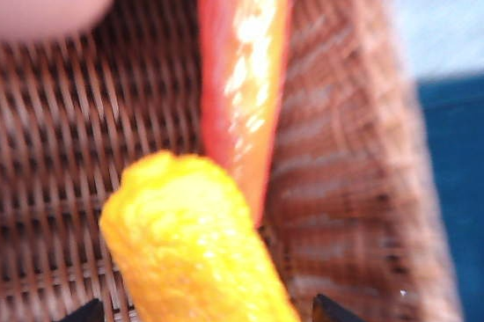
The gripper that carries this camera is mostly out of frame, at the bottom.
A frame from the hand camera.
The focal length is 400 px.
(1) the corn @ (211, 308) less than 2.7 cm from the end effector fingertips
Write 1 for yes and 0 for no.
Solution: 1
